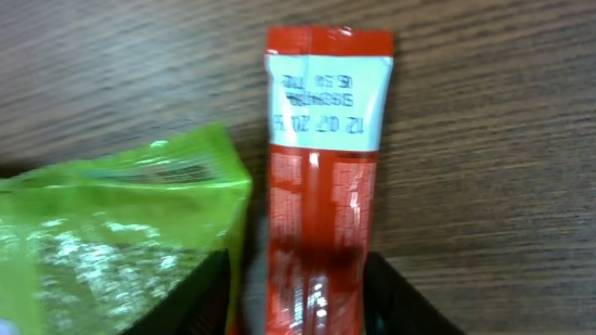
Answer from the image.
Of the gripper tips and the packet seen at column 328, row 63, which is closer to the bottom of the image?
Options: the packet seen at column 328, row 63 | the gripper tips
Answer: the gripper tips
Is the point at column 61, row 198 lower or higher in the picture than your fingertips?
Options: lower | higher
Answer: higher
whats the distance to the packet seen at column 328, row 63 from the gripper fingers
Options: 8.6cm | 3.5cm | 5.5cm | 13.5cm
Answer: 5.5cm
